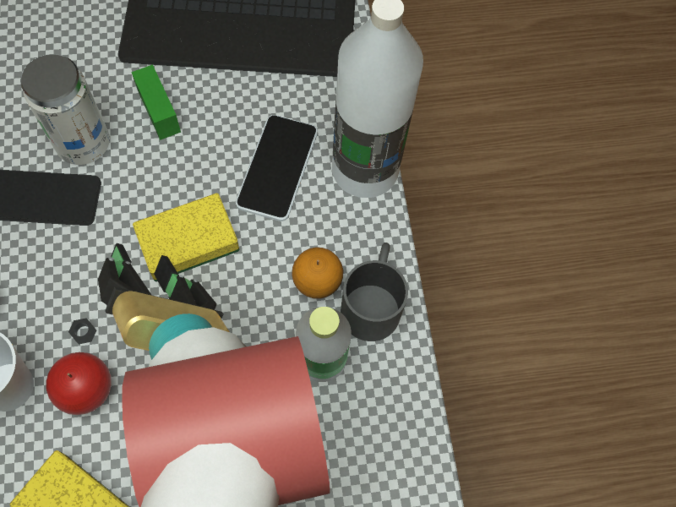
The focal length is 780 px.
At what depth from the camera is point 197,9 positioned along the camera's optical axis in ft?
3.602

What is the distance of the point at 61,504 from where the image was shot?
32.35 inches

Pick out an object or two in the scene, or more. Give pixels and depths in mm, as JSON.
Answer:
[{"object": "mug", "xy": [374, 297], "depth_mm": 952}, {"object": "phone", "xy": [276, 168], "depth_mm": 1011}, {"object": "bottle", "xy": [374, 101], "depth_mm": 807}, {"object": "sponge", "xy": [188, 235], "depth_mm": 944}]

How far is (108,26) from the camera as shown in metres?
1.097

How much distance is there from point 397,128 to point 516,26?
119.6cm

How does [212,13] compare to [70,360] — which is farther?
[212,13]

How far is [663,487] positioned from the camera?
4.959 ft

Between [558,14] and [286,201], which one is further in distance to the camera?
[558,14]

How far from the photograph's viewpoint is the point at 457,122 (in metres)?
1.813

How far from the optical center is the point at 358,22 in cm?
111.6

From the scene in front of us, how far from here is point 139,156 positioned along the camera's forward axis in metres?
1.020

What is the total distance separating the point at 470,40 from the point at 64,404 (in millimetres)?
1403

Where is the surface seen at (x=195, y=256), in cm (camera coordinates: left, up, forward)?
(17.0, -0.4, 93.6)

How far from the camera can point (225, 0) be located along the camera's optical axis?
1.106 metres

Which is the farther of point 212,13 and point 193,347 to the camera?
point 212,13

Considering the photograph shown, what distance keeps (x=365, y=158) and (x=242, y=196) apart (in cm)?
17.7

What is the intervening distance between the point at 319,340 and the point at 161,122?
1.245 feet

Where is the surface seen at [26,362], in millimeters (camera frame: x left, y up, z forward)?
(361, -127, 910)
